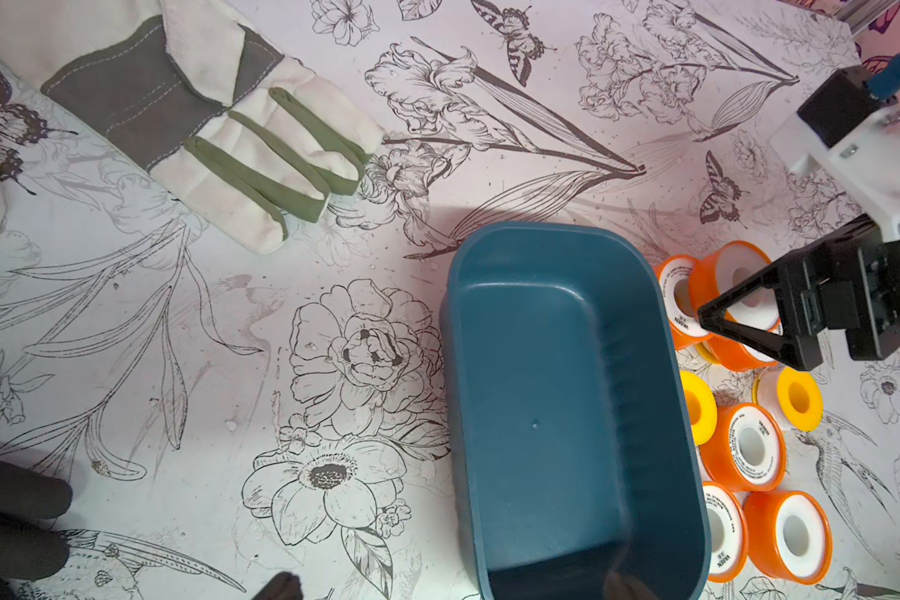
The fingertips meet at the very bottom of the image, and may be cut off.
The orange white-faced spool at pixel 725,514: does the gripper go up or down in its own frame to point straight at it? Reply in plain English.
In the end effector's frame, the vertical direction toward the orange white-faced spool at pixel 725,514 is down.

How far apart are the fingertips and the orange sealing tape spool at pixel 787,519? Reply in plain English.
I estimate 406 millimeters.

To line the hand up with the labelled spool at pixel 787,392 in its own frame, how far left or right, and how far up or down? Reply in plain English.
Aligning the claw with the labelled spool at pixel 787,392 in the gripper's own frame takes 306 millimeters to the right and 112 millimeters down.

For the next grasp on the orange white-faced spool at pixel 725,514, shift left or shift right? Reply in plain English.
It's right for the orange white-faced spool at pixel 725,514.

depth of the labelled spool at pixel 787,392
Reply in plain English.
Its depth is about 389 millimeters.

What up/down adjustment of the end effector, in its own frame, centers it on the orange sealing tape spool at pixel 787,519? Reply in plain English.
The gripper's vertical error to the orange sealing tape spool at pixel 787,519, expressed in its own frame, is 195 millimeters down.

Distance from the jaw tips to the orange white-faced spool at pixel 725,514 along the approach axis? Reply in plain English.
188 millimeters along the approach axis.

